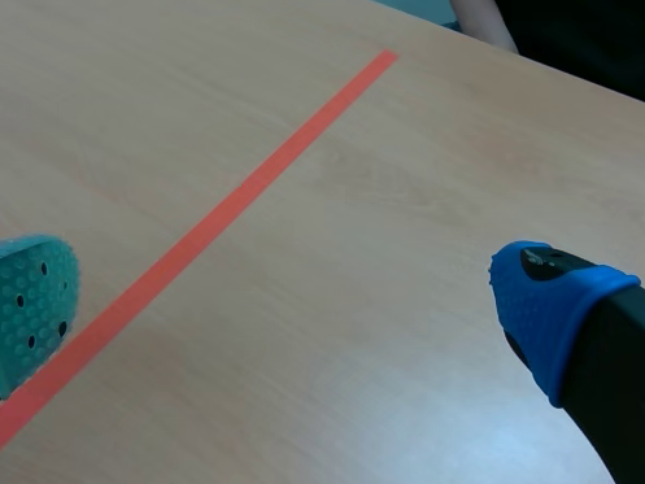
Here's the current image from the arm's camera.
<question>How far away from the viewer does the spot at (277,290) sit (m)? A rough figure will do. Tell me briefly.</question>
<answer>0.37 m from the camera.</answer>
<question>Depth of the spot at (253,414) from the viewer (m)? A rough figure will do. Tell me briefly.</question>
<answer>About 0.32 m.</answer>
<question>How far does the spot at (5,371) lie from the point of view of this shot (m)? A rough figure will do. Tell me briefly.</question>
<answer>Roughly 0.09 m from the viewpoint.</answer>
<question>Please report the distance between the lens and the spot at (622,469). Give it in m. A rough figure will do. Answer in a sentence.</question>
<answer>Its depth is about 0.08 m.</answer>
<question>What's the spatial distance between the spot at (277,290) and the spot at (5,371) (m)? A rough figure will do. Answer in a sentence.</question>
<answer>That's roughly 0.28 m.</answer>
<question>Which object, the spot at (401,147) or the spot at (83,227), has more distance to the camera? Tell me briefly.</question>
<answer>Probably the spot at (401,147).</answer>
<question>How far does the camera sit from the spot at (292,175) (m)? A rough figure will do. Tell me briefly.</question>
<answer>Close to 0.44 m.</answer>
